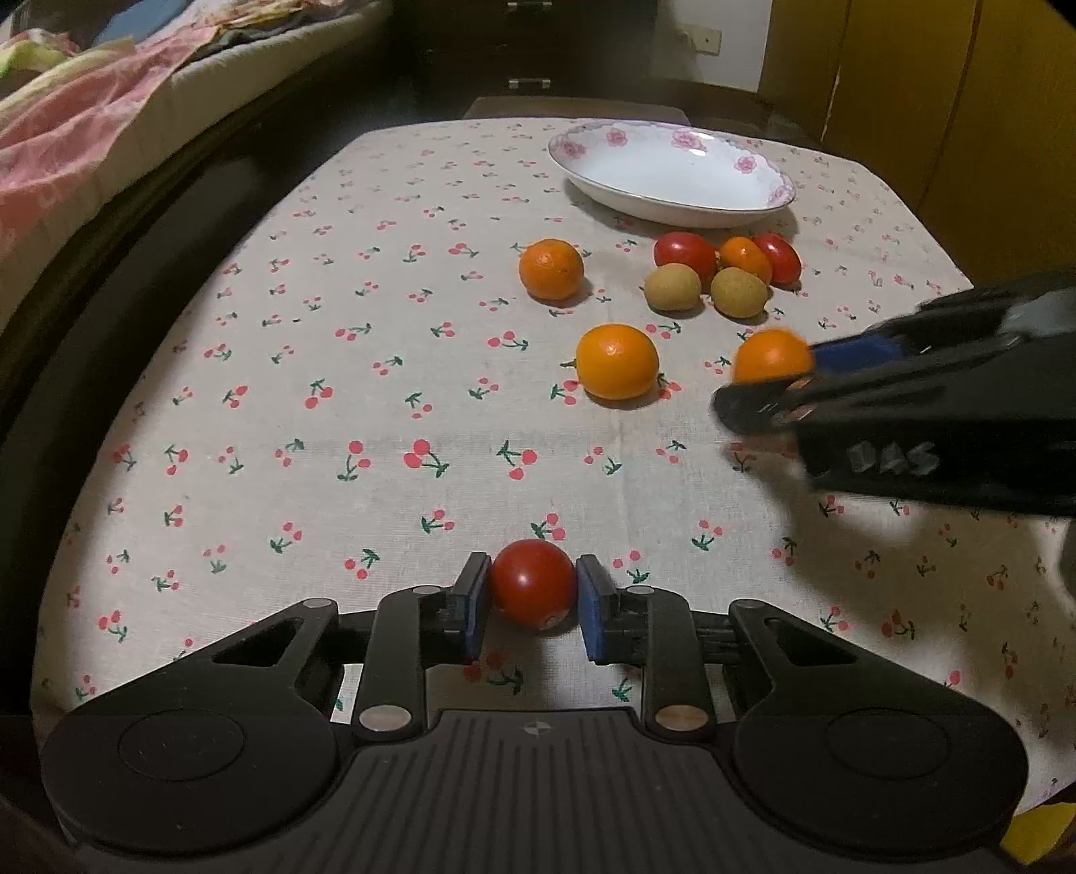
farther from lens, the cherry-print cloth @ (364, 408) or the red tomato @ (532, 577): the cherry-print cloth
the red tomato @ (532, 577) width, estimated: 2.7 cm
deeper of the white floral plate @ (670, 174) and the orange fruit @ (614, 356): the white floral plate
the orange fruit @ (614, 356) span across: 3.5 cm
